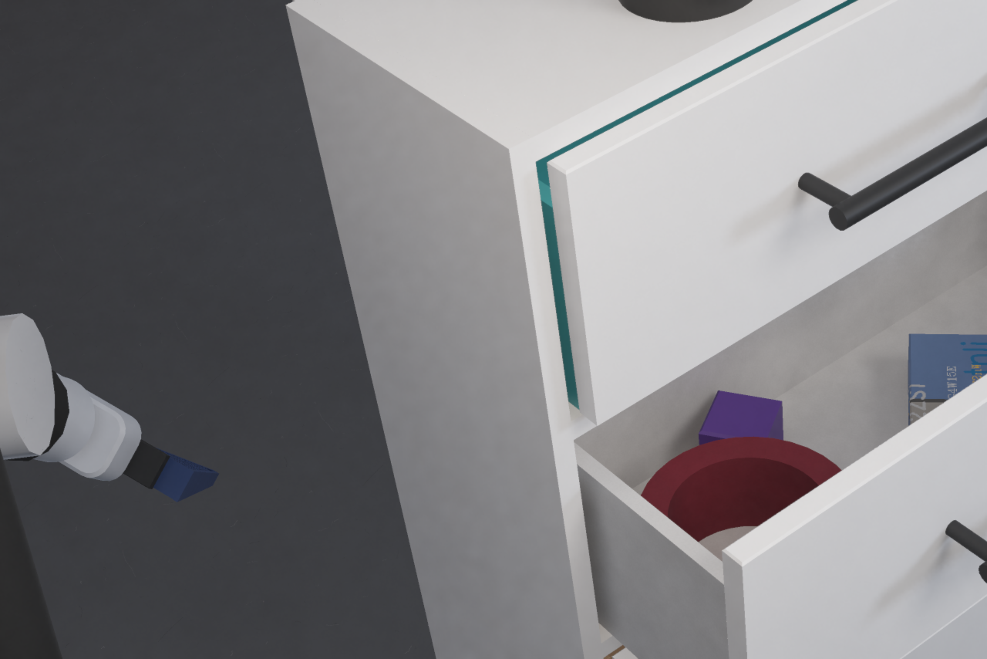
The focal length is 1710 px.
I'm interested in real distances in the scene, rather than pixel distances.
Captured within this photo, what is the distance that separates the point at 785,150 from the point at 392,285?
0.198m

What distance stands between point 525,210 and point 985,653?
1.803 feet

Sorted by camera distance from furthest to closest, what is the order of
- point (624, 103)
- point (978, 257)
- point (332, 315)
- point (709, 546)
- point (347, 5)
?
point (332, 315)
point (978, 257)
point (709, 546)
point (347, 5)
point (624, 103)

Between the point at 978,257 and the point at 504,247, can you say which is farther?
the point at 978,257

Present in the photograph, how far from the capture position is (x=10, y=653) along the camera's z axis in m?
0.762

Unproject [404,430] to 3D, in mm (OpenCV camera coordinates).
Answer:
(-46, 53, 883)

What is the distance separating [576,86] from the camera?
26.30 inches

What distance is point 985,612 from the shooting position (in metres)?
1.028

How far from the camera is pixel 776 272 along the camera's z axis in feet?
2.465

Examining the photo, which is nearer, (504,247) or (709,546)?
(504,247)

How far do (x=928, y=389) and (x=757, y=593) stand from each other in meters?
0.242

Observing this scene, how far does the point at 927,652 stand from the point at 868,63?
42.7 cm

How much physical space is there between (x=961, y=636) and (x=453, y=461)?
37.0 centimetres

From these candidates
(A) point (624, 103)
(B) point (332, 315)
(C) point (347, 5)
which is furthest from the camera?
(B) point (332, 315)

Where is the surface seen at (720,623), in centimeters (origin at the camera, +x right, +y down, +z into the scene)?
(9.6, 12.4, 72.0)

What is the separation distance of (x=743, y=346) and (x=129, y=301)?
2.808ft

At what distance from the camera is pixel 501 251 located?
685 millimetres

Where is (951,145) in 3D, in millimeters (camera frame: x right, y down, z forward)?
(196, -79, 730)

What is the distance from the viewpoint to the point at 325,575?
1300 mm

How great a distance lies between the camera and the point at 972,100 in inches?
30.68

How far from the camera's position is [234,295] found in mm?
1595

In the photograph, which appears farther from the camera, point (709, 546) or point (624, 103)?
point (709, 546)

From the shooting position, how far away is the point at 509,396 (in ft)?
2.452
